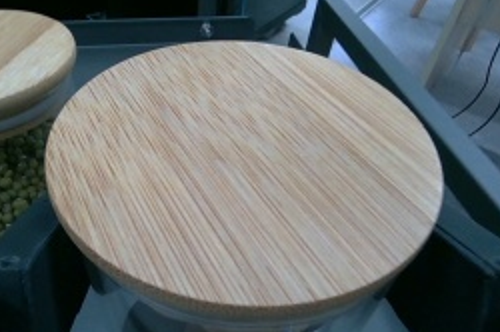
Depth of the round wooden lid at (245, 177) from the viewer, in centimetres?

~7.0cm

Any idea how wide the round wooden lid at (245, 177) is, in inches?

~2.5in

